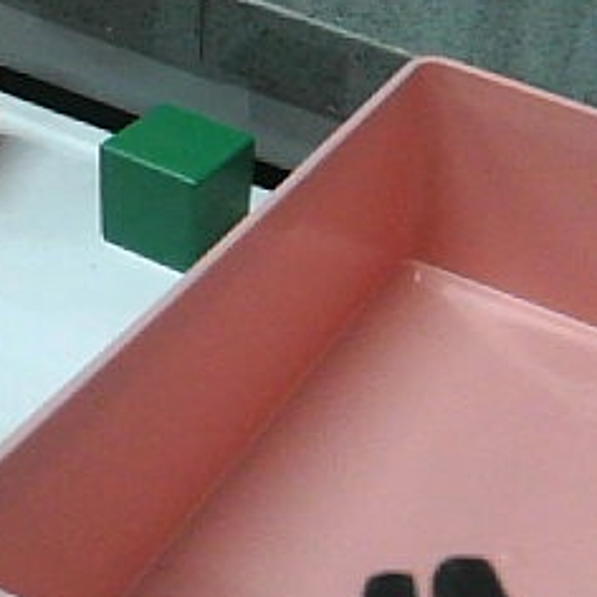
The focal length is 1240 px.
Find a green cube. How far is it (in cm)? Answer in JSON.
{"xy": [178, 173], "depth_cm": 52.7}
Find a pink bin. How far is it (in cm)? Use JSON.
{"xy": [560, 340], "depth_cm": 55.0}
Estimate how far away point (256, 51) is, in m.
0.570
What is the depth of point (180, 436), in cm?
40.7
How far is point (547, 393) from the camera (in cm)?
52.1
